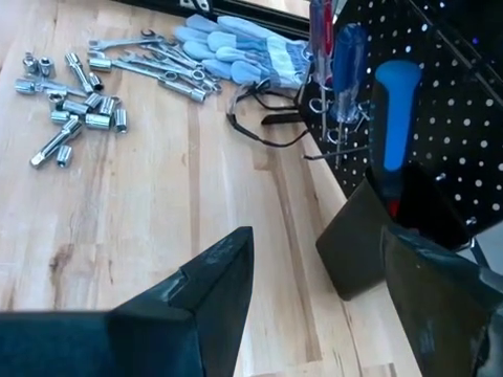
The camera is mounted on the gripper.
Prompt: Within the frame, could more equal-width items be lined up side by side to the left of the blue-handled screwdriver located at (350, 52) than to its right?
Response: Yes

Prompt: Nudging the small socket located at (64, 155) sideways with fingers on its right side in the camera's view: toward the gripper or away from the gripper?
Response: Away from the gripper

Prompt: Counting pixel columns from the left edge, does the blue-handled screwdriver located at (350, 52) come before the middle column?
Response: No

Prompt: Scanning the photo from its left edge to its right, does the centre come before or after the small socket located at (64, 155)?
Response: After

